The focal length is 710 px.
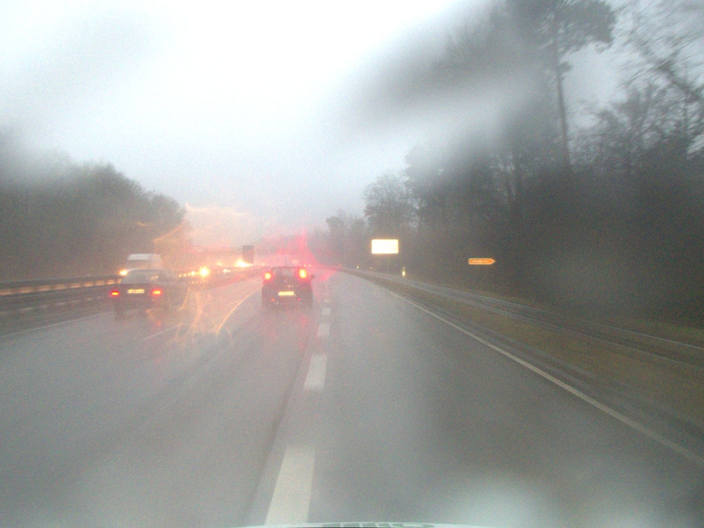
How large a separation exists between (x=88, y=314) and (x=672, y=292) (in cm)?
1670

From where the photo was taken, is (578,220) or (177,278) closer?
(177,278)

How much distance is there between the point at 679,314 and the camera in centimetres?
2030

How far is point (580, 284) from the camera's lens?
28162mm

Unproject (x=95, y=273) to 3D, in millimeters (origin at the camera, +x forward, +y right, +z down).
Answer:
(19584, -7109, 254)

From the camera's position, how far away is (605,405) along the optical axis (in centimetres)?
801

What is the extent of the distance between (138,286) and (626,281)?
52.6 ft

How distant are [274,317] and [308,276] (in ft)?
5.38

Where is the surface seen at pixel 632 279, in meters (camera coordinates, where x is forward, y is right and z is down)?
(24.22, 9.50, 0.48)

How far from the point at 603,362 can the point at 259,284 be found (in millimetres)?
13110

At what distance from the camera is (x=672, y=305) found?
20.9m

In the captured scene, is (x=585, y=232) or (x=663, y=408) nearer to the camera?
(x=663, y=408)

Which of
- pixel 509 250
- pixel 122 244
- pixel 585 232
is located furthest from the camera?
pixel 509 250

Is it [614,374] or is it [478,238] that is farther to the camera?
[478,238]

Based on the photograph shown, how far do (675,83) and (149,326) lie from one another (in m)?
16.0

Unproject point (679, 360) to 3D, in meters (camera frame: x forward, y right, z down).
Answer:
(7.51, 3.43, 0.96)

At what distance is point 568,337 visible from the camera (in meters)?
11.4

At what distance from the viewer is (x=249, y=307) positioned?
2215cm

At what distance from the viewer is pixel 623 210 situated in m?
27.1

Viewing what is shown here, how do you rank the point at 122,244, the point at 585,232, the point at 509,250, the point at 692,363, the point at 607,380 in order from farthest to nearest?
the point at 509,250 → the point at 585,232 → the point at 122,244 → the point at 607,380 → the point at 692,363

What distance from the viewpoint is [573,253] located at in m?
29.5

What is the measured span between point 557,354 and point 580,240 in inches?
687

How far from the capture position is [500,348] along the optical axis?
13.2 meters
